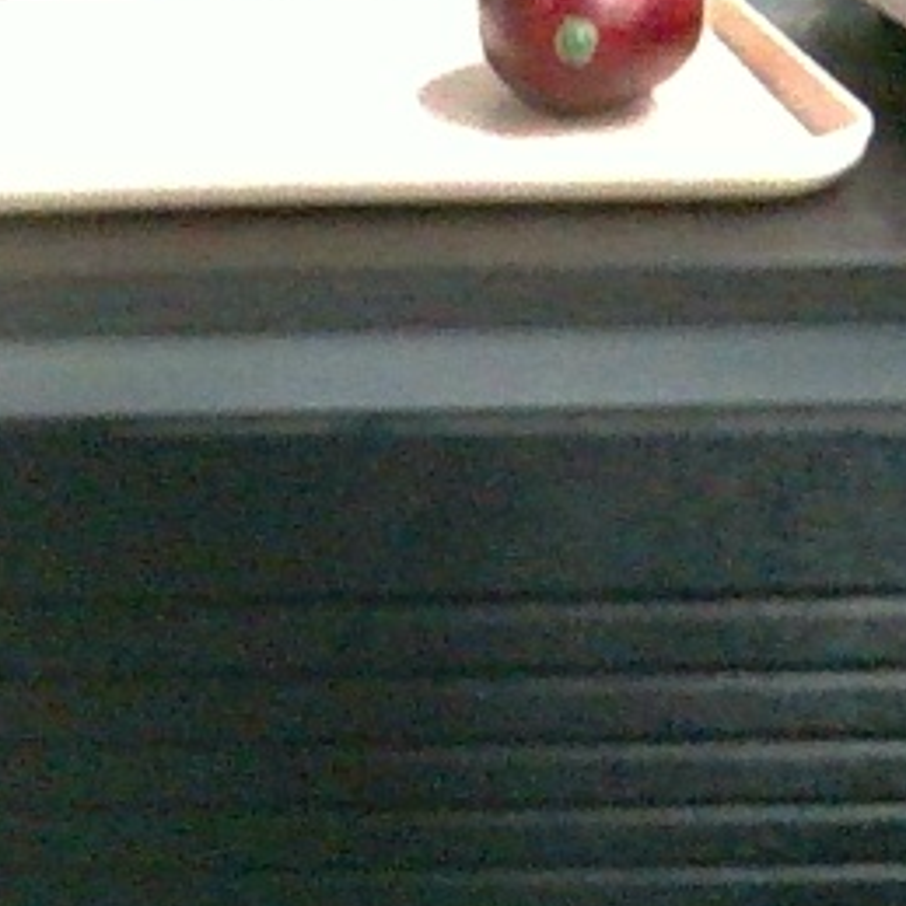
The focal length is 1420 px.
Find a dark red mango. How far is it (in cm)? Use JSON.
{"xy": [589, 5], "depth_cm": 36.6}
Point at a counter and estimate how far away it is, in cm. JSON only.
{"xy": [306, 292], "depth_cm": 31.5}
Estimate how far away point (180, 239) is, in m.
0.33
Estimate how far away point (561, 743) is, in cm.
36.4
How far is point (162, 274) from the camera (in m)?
0.31
